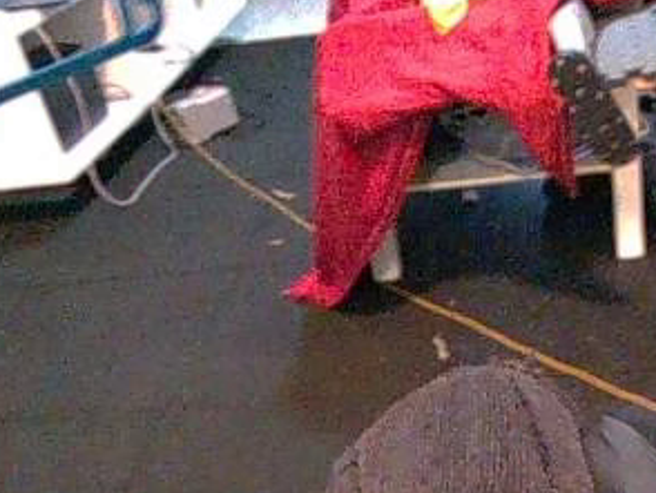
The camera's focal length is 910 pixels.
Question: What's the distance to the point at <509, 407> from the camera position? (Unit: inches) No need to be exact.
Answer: 3 in

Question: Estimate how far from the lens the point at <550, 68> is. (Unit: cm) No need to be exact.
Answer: 122 cm

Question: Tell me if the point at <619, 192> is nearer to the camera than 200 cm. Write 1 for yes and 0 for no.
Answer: 1

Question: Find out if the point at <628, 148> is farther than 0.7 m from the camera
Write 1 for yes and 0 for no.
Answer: 1

